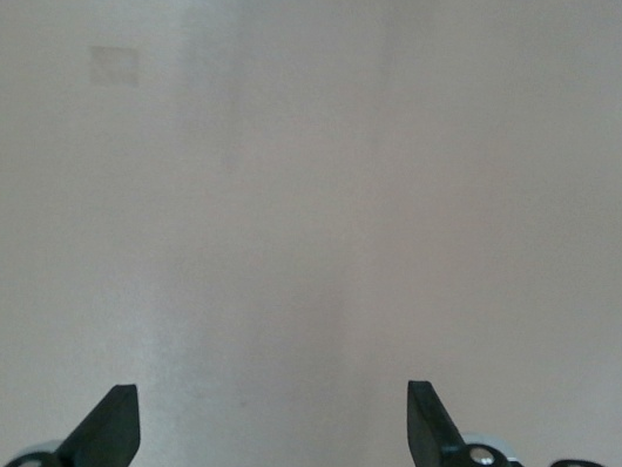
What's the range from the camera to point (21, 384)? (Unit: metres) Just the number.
0.302

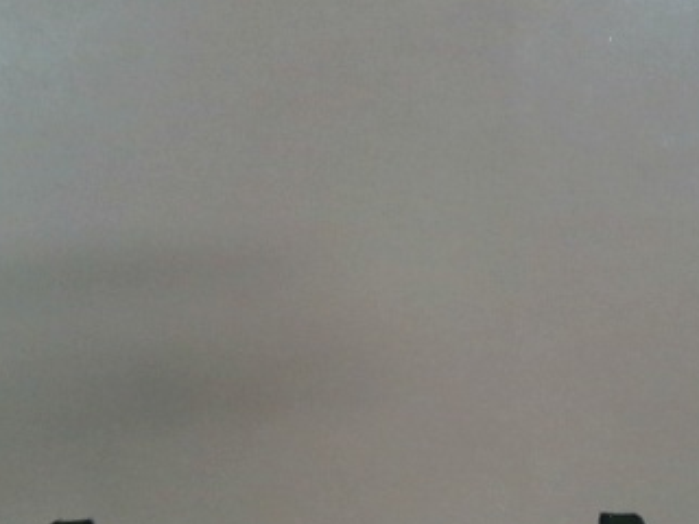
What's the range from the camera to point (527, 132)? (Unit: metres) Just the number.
0.556

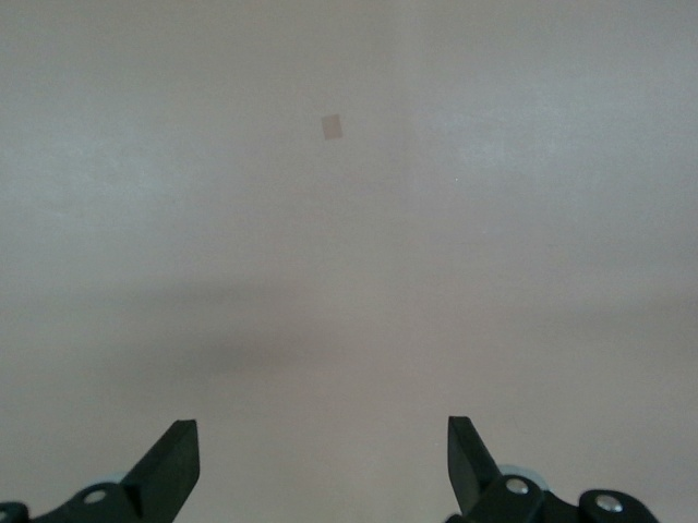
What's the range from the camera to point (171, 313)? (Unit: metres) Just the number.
0.592

